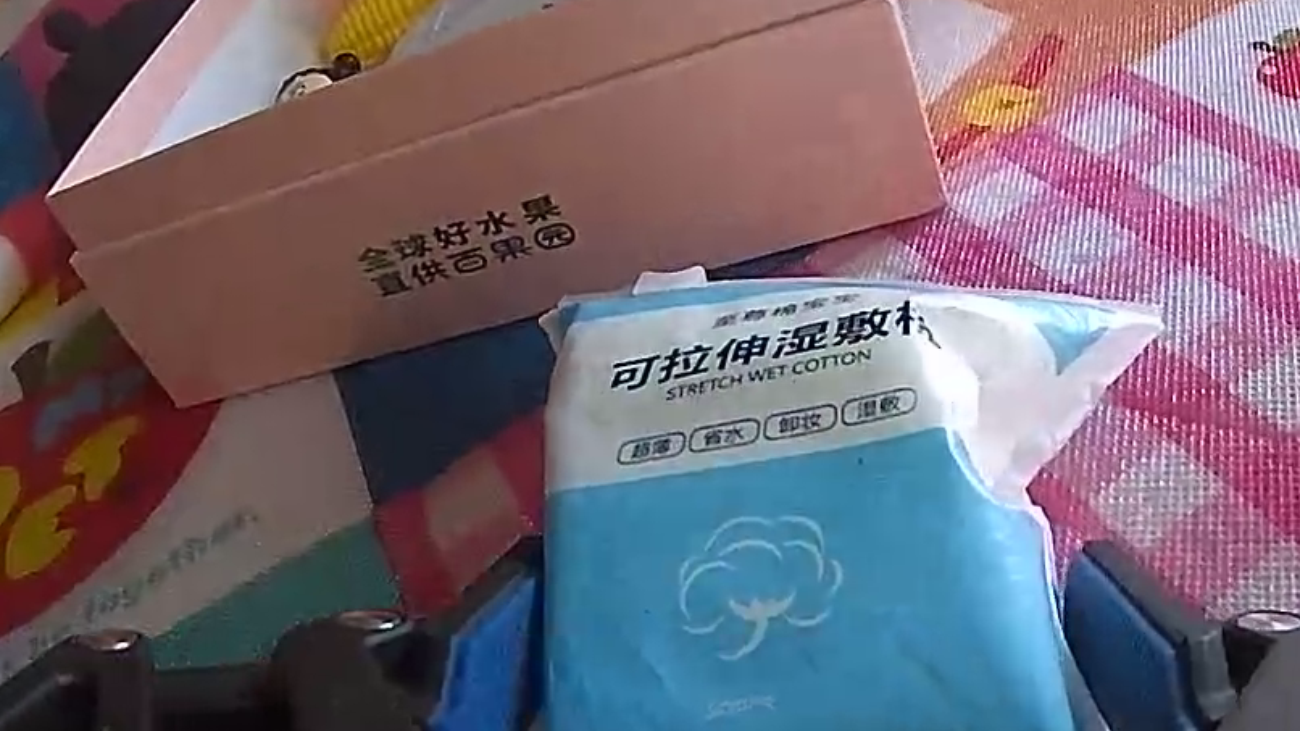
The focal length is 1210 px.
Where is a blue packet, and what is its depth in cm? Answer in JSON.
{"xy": [810, 678], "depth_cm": 10.6}
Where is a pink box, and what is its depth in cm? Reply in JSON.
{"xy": [720, 110], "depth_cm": 23.4}
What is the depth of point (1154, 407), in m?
0.191
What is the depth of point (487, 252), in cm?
25.0
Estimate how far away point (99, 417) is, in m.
0.287
